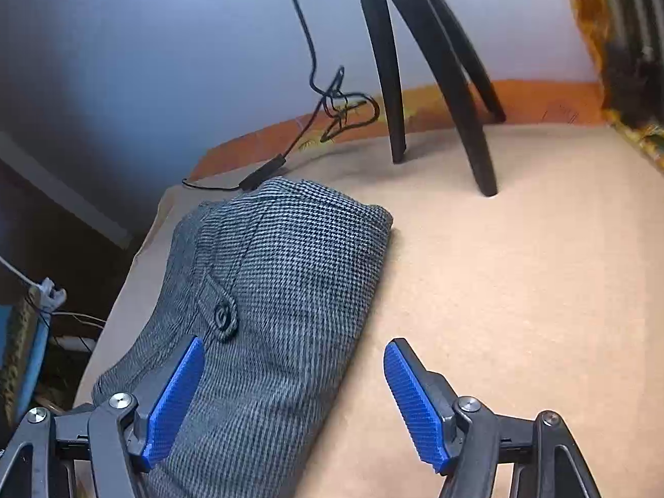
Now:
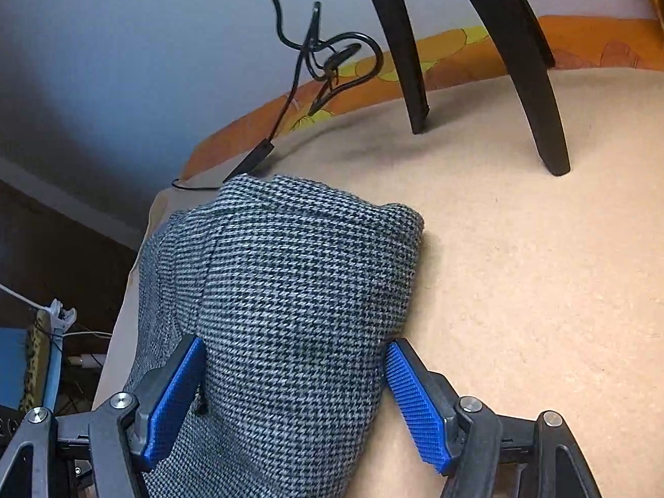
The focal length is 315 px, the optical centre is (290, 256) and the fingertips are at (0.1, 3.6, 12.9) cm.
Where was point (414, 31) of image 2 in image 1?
[401, 88]
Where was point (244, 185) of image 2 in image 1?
[281, 183]
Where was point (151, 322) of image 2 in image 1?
[178, 284]
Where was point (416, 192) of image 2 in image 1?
[390, 203]
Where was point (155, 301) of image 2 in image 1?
[187, 266]
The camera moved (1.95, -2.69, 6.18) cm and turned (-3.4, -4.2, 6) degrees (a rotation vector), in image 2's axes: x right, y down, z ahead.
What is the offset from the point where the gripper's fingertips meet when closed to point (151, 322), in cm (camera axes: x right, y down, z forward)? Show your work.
In image 1: (178, 284)
Lens distortion: too large to triangulate
Depth by eye ≈ 18.8 cm
Right of the camera ≈ -9.1 cm
Down from the camera ≈ 4.4 cm
From the fingertips = (right, down, depth) - fingertips = (-9.1, 4.4, 18.8) - (0.1, 3.6, 12.9) = (-9.2, 0.8, 5.9) cm
Would the fingertips close on that exact spot? no
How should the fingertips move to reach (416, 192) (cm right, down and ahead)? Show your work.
In image 1: (390, 203)
Lens distortion: small
Corrected for the turn = (390, 203) rotated by (3.4, 4.2, -6) degrees = (410, 170)
Disparity in y = 170 - 192 = -22 px
Pixels from centre = 170 - 256 = -86 px
Depth = (focal length * move down - pixels from centre * move ahead) / disparity = (315 * (-2.69) - (-86) * 6.18) / (-22) = (-847.35 - (-531.48)) / (-22) = -315.87 / (-22) = 14.4 cm
Right of the camera ≈ 6.2 cm
Down from the camera ≈ -3.1 cm
From the fingertips = (right, down, depth) - fingertips = (6.2, -3.1, 14.4) - (0.1, 3.6, 12.9) = (6.1, -6.7, 1.5) cm
Would the fingertips close on that exact spot? no
